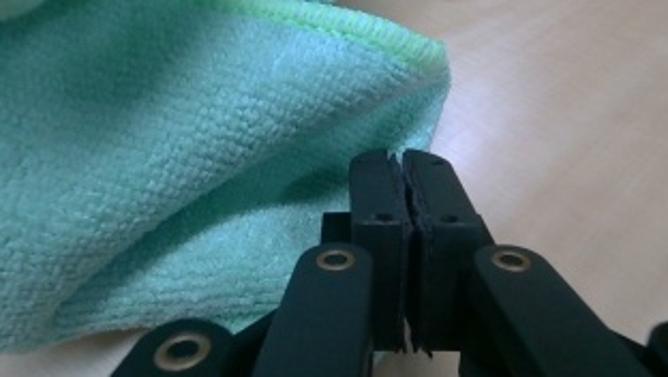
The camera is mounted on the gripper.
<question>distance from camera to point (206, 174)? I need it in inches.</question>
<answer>3.7 inches</answer>
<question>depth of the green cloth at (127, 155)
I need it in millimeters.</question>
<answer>92 millimeters</answer>
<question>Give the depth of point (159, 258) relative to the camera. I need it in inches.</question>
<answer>3.9 inches</answer>
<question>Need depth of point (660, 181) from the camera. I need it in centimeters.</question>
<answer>12.4 centimeters</answer>
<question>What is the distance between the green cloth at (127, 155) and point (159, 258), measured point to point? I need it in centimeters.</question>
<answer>2.2 centimeters</answer>
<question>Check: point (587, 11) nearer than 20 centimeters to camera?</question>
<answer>yes</answer>
